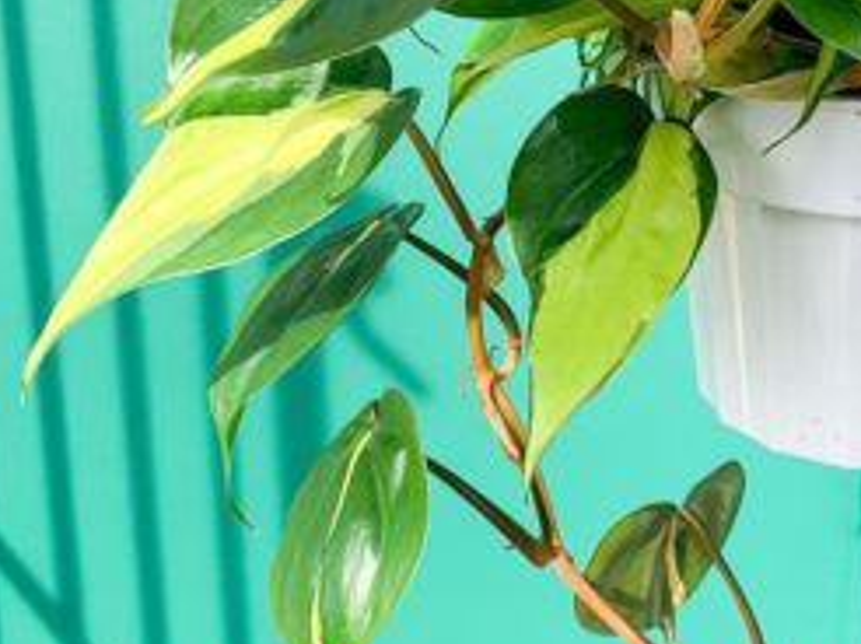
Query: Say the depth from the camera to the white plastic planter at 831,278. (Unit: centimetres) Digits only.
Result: 92
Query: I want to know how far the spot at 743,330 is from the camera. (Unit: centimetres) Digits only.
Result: 96
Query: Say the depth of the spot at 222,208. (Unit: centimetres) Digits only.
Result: 84
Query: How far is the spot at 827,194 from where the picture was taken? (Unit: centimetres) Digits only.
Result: 90
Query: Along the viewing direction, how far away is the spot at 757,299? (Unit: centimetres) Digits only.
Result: 95
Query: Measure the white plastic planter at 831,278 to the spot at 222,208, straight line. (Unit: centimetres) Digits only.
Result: 20
